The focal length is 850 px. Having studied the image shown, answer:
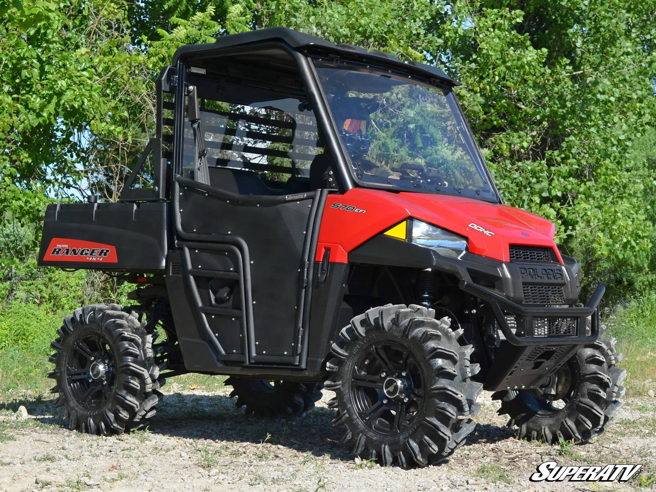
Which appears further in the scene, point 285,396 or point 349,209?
point 285,396

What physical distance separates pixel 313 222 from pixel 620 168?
463 inches

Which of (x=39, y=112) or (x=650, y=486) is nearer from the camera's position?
(x=650, y=486)

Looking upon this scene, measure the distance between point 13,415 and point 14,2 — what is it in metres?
4.38

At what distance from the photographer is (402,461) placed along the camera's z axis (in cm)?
520

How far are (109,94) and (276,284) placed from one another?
8.47 m

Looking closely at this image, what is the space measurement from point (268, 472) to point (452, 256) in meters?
1.74

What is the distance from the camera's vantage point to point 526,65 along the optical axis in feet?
47.9

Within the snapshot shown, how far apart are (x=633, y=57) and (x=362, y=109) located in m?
12.0

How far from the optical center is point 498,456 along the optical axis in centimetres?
584

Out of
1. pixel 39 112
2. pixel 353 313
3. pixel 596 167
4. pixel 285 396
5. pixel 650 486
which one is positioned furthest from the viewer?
pixel 596 167

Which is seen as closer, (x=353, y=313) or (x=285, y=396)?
(x=353, y=313)

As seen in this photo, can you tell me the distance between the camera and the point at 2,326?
12305 mm

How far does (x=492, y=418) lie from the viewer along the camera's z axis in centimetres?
766

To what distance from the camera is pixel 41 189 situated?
13023 mm

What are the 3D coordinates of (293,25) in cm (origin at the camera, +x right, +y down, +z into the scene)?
(-55, -346, 1327)

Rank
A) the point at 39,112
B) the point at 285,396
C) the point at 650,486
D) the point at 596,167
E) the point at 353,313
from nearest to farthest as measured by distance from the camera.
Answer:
1. the point at 650,486
2. the point at 353,313
3. the point at 285,396
4. the point at 39,112
5. the point at 596,167

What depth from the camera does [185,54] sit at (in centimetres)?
664

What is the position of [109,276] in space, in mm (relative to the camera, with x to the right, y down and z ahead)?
(-3594, 503, 13891)

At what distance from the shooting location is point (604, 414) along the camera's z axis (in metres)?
6.05

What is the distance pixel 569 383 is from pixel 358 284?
1775mm

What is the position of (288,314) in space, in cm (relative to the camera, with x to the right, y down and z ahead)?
(-27, 47, 582)

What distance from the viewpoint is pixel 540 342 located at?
17.2ft
